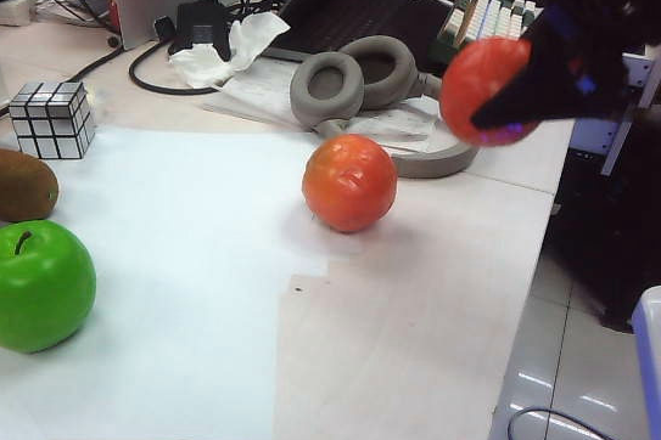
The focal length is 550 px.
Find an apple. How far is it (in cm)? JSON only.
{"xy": [26, 275], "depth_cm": 32.3}
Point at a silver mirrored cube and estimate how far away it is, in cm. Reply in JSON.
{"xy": [54, 123], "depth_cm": 53.3}
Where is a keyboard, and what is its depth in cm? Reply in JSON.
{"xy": [483, 11], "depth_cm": 79.5}
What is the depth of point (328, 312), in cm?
39.0
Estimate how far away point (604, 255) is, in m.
1.62
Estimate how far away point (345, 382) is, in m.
0.34
